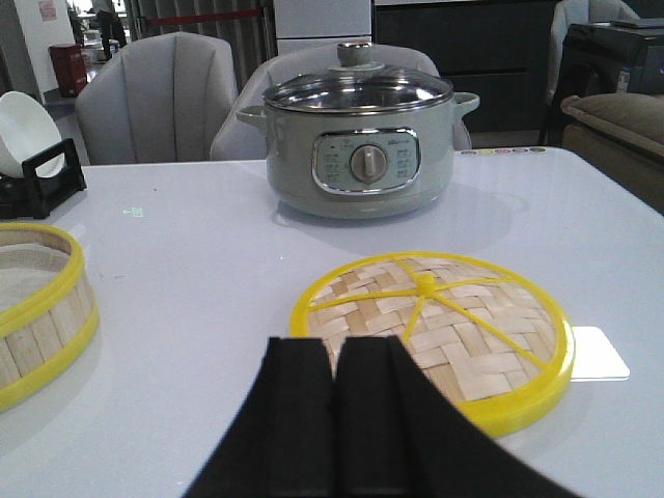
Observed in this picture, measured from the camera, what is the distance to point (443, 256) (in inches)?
19.38

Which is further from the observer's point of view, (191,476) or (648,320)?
(648,320)

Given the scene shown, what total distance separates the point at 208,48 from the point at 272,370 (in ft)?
4.775

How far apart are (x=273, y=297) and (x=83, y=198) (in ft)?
1.367

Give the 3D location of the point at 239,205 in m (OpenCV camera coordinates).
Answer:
(-0.122, -0.042, 0.695)

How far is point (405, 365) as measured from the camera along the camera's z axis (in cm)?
9.9

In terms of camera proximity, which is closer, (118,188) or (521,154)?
(118,188)

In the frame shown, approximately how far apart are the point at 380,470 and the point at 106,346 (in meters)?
0.404

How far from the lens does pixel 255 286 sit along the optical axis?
501 mm

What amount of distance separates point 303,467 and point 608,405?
340 millimetres

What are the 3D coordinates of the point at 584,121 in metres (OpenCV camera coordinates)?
(0.746, -0.335, 1.503)

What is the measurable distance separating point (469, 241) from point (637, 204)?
23.8 cm

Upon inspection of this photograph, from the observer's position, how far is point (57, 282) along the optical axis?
15.45 inches

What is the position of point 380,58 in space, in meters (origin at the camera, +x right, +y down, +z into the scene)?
(0.099, -0.341, 0.981)

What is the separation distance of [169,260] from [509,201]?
0.427 m

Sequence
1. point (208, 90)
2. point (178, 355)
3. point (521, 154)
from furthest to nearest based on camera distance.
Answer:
point (208, 90) > point (521, 154) > point (178, 355)

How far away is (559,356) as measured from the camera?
1.172 ft

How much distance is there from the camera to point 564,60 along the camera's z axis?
6.916ft

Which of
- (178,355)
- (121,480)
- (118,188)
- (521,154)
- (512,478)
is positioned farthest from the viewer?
(521,154)

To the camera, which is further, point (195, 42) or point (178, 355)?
point (195, 42)

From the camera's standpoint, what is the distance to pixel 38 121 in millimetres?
734

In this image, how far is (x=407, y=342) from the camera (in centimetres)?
35.6

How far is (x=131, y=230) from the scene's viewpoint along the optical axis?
637 millimetres
